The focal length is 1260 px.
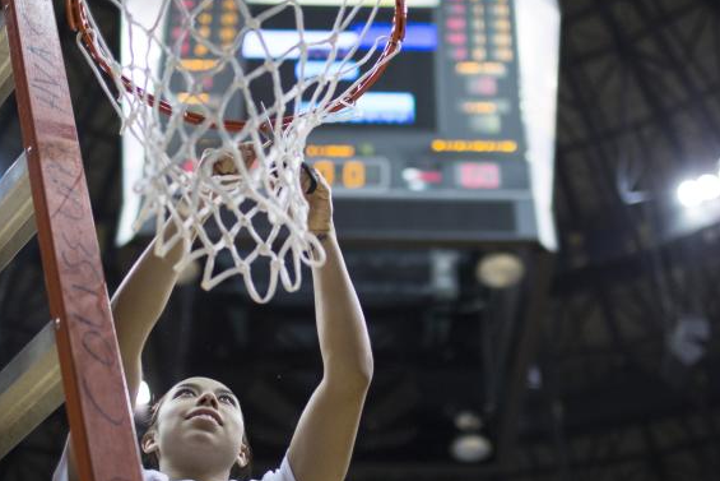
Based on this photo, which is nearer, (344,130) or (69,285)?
(69,285)

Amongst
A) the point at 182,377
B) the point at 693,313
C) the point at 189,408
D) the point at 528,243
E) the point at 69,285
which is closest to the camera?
the point at 69,285

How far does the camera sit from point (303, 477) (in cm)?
322

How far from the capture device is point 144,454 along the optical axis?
3699mm

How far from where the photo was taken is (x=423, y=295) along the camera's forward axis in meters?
11.0

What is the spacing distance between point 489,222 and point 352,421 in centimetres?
431

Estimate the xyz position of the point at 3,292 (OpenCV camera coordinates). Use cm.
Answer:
(-423, 62, 1494)

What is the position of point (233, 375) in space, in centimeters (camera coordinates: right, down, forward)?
(-109, 116, 1086)

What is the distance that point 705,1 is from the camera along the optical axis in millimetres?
14811

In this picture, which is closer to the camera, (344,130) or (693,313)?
(344,130)

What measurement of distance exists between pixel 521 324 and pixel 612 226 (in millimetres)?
6908

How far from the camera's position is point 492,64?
815cm

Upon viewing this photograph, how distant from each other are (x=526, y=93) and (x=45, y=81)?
18.0ft

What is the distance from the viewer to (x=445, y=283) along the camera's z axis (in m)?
10.7

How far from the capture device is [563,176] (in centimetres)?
1669

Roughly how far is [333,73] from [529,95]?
13.4 ft

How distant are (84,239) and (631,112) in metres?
14.2

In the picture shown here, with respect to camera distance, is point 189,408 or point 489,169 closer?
point 189,408

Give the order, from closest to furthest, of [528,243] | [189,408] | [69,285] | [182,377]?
[69,285]
[189,408]
[528,243]
[182,377]

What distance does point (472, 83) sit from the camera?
26.3 feet

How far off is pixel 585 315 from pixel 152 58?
1142cm

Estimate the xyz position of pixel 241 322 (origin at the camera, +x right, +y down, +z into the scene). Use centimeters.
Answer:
(-102, 70, 1089)

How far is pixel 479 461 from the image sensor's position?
11312mm
